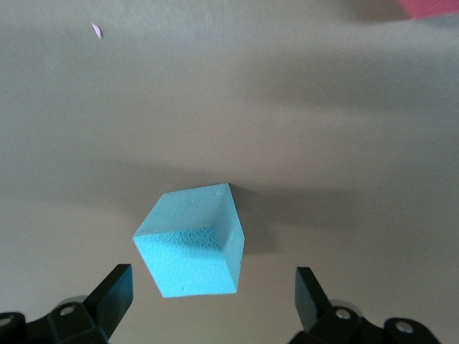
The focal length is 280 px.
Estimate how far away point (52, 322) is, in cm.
9.7
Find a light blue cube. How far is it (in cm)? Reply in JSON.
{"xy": [193, 247], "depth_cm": 18.4}
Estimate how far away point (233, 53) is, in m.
0.18
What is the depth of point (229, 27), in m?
0.18
